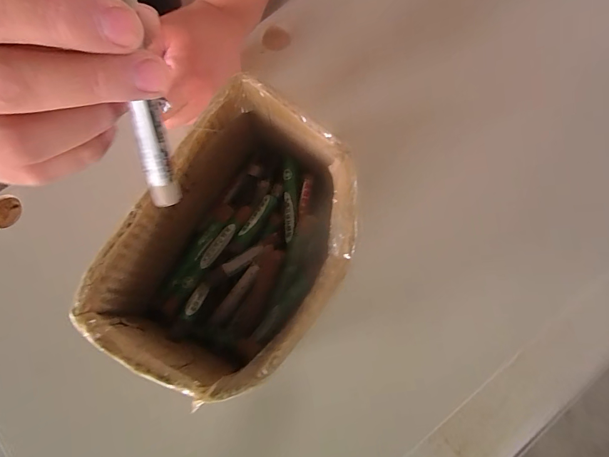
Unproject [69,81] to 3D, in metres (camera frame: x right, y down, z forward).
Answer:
(-0.083, -0.052, 0.125)

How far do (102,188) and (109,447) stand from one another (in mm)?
318

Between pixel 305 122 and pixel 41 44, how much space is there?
154 mm

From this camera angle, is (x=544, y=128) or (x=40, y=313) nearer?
(x=40, y=313)

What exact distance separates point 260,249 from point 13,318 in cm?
27.3

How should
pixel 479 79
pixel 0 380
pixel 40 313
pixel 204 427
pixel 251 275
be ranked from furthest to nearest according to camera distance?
pixel 479 79 → pixel 204 427 → pixel 40 313 → pixel 0 380 → pixel 251 275

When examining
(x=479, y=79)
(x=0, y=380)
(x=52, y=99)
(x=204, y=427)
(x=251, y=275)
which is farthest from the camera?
(x=479, y=79)

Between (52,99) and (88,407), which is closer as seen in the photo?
(52,99)

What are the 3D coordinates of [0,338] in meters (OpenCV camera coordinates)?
(-0.294, 0.106, 0.341)

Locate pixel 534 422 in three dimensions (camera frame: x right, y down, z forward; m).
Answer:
(0.235, 0.198, 0.360)

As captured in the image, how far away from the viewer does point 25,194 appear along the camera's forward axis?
0.386 meters

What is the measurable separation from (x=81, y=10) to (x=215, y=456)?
578mm

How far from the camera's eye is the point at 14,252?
0.369m

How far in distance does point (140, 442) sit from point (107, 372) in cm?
10.2

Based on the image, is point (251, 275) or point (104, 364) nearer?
point (251, 275)

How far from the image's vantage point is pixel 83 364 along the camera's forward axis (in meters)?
0.410

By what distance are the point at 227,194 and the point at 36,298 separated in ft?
0.810

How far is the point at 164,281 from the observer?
29.8cm

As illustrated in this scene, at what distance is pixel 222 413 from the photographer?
1.815 feet

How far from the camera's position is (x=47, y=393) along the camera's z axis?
361mm

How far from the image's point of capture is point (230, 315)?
304mm

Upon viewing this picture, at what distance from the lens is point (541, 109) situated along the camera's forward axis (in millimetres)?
560

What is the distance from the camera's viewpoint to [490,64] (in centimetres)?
57.6
